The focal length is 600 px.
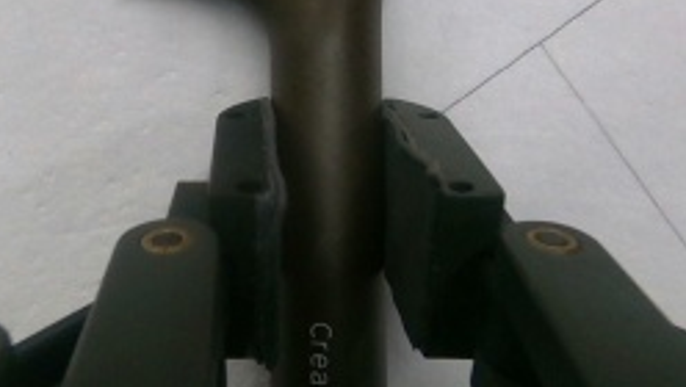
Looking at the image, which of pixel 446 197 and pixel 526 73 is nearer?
pixel 446 197

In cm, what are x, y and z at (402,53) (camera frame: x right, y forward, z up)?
(1.1, 11.3, 2.6)

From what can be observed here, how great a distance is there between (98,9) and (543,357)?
0.303 feet

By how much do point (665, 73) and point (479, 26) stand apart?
1.44 inches

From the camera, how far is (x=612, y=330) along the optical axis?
65mm

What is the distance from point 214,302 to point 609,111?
8.7 cm

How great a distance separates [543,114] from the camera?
11.6 centimetres

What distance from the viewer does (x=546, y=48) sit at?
117 mm

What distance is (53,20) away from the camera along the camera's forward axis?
0.343ft

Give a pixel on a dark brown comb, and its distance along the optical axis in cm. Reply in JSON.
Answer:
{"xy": [330, 31], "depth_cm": 9.2}

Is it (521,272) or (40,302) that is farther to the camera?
(40,302)

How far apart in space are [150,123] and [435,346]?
0.062 m

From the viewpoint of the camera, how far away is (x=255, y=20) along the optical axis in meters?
0.110

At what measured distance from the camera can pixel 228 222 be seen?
3.03 inches

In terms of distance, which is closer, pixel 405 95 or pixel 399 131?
pixel 399 131

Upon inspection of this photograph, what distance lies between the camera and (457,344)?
8.7 centimetres

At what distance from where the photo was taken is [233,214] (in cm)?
7.6

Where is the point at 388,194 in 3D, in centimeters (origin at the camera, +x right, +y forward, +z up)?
(0.7, 9.3, 0.0)
